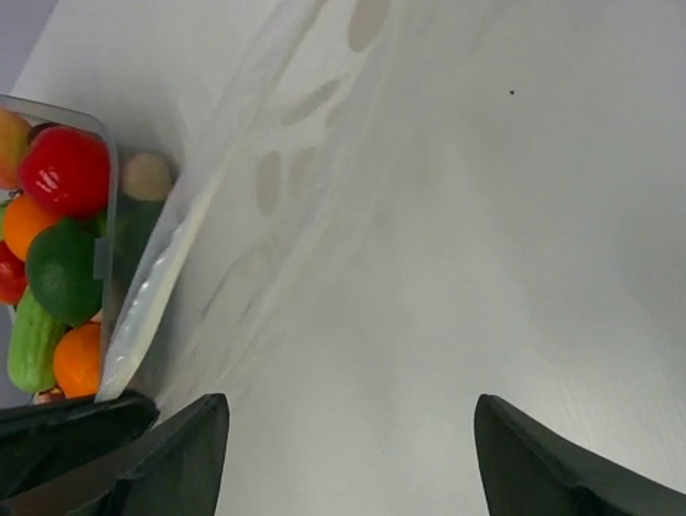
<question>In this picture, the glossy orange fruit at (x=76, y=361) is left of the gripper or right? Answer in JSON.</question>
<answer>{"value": "left"}</answer>
